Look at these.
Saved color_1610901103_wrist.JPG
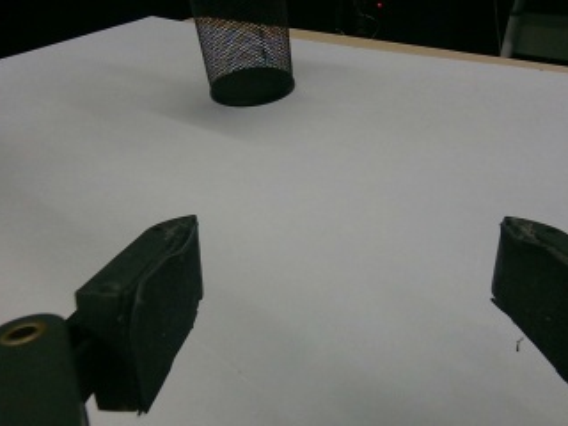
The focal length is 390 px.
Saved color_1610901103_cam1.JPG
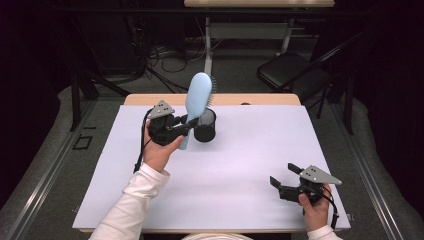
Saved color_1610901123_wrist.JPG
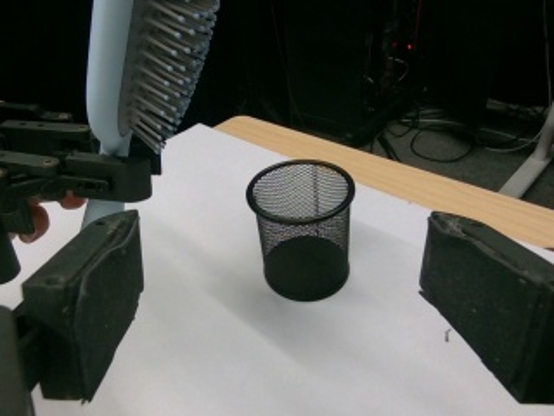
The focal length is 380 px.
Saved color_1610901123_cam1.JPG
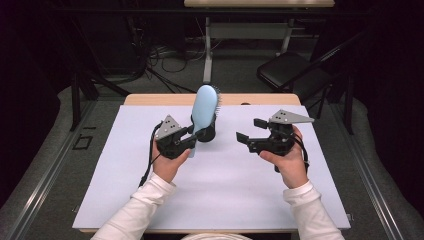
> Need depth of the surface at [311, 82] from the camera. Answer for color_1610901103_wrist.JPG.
That's 0.382 meters.
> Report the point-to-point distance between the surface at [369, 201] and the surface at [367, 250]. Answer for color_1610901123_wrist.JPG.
Around 0.079 meters.
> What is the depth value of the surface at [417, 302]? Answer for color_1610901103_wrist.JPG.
Approximately 0.173 meters.
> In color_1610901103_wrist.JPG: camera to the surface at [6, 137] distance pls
Roughly 0.351 meters.
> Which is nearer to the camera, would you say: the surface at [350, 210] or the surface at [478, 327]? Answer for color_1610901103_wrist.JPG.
The surface at [478, 327], I think.
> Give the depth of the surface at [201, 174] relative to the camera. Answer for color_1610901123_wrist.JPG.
Roughly 0.533 meters from the viewpoint.
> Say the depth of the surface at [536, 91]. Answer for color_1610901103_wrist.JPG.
Its depth is about 0.319 meters.
